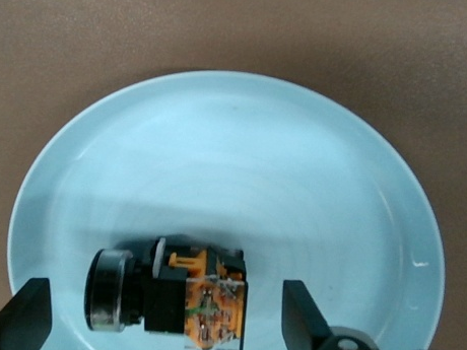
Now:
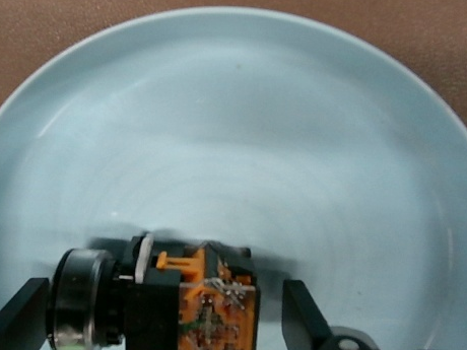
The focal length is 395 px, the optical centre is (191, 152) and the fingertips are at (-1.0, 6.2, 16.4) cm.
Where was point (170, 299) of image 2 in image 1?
[179, 290]
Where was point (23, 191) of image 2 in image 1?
[64, 201]
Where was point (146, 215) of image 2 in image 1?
[161, 222]
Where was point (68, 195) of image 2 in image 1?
[99, 204]
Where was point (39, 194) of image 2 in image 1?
[75, 203]
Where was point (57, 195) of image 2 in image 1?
[90, 204]
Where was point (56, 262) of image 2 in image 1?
[90, 259]
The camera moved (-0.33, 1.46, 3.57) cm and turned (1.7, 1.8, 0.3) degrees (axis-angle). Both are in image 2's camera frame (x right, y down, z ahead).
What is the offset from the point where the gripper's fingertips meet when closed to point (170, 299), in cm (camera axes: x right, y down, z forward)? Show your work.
In image 1: (179, 290)
Lens distortion: small
Corrected for the turn = (179, 290) rotated by (-1.7, -1.8, -0.3) degrees = (167, 304)
Shift in y = 304 - 299 = 5 px, too small to triangulate
Depth ≈ 12.1 cm
Right of the camera = (x - centre x) * depth / focal length = (170 - 191) * 12.1 / 395 = -0.6 cm
Down from the camera = (y - centre y) * depth / focal length = (299 - 152) * 12.1 / 395 = 4.5 cm
Offset = (right, down, depth) - fingertips = (-0.6, 4.5, 12.1) - (-1.0, 6.2, 16.4) = (0.4, -1.7, -4.3) cm
Between the fingers? no
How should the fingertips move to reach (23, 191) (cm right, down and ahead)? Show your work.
In image 1: (64, 201)
Lens distortion: small
Corrected for the turn = (64, 201) rotated by (-1.7, -1.8, -0.3) degrees = (50, 214)
Shift in x = 50 - 23 = 27 px
Pixels from centre = 50 - 191 = -141 px
Depth = (focal length * move right - pixels from centre * move ahead) / shift = (395 * (-0.33) - (-141) * 3.57) / 27 = (-130.35 - (-503.37)) / 27 = 373.02 / 27 = 13.8 cm
Right of the camera = (x - centre x) * depth / focal length = (23 - 191) * 13.8 / 395 = -5.9 cm
Down from the camera = (y - centre y) * depth / focal length = (191 - 152) * 13.8 / 395 = 1.4 cm
Offset = (right, down, depth) - fingertips = (-5.9, 1.4, 13.8) - (-1.0, 6.2, 16.4) = (-4.9, -4.8, -2.6) cm
Between the fingers? no
